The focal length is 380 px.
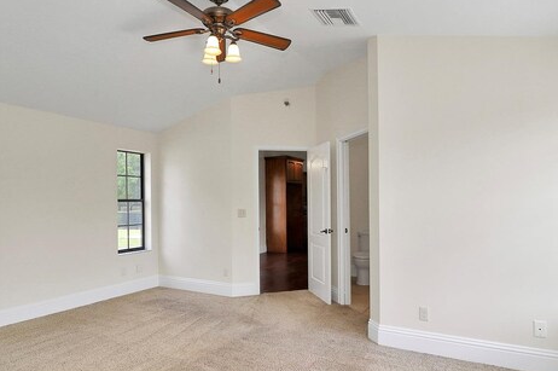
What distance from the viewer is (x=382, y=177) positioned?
340 cm

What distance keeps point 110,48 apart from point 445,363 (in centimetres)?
404

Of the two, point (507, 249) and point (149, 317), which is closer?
point (507, 249)

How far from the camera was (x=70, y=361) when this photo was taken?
120 inches

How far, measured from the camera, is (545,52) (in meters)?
2.99

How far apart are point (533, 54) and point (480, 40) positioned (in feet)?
1.31

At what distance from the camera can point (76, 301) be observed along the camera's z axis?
4611 mm

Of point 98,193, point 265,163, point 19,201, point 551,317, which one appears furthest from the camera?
point 265,163

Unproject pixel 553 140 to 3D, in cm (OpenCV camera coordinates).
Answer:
(207, -33, 292)

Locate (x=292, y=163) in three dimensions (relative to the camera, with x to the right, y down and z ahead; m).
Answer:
(0.32, -0.52, 9.15)

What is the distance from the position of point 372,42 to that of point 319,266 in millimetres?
2873

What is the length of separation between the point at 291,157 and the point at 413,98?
584 centimetres

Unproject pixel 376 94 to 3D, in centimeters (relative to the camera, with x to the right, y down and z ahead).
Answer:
(87, -81, 346)

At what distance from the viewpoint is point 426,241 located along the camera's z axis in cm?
326

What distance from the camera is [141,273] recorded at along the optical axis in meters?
5.52

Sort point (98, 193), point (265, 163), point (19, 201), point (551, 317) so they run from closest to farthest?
point (551, 317) → point (19, 201) → point (98, 193) → point (265, 163)

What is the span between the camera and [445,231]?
126 inches

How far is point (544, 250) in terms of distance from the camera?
2.93 m

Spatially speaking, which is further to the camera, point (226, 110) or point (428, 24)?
point (226, 110)

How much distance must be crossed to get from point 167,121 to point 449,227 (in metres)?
4.03

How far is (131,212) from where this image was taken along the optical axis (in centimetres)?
559

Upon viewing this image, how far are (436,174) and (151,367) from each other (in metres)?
2.82

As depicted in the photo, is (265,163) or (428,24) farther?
(265,163)
